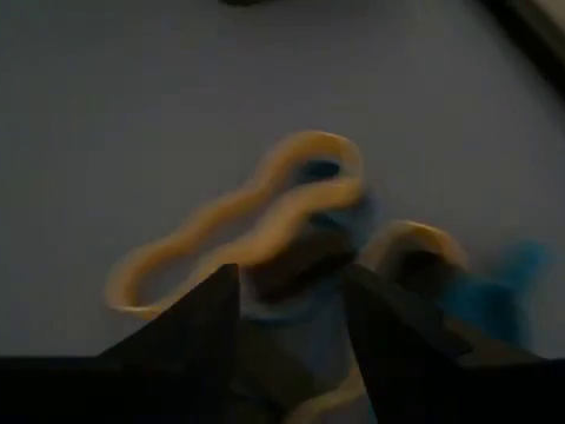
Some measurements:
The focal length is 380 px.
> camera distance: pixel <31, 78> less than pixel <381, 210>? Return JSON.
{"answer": false}
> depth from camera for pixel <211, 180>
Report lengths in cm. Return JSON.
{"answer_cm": 24.0}
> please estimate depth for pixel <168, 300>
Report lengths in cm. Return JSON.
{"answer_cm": 20.2}
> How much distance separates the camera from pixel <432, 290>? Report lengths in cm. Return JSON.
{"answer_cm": 19.3}
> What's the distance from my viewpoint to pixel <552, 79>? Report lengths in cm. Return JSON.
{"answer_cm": 28.2}
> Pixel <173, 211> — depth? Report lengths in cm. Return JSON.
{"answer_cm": 22.9}
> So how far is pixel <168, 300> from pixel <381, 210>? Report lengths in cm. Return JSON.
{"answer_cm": 13.2}
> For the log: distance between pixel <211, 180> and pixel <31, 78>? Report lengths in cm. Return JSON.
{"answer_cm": 17.8}
